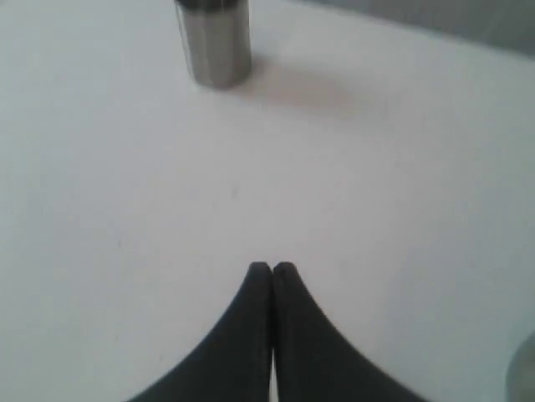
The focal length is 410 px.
The distance from the fingertips to the cup @ x=215, y=43 is 0.324 meters.
